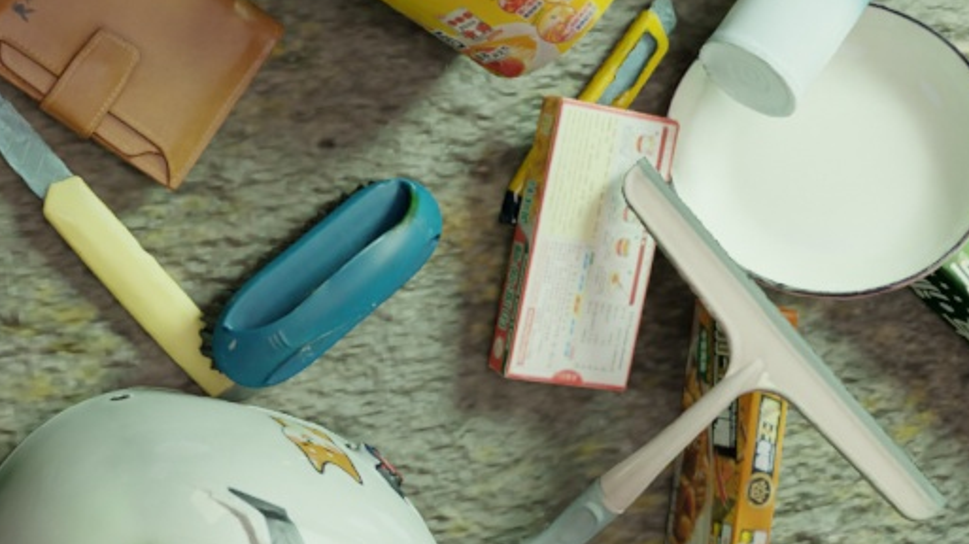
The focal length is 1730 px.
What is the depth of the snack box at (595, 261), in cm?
96.3
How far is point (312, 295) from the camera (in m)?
0.855
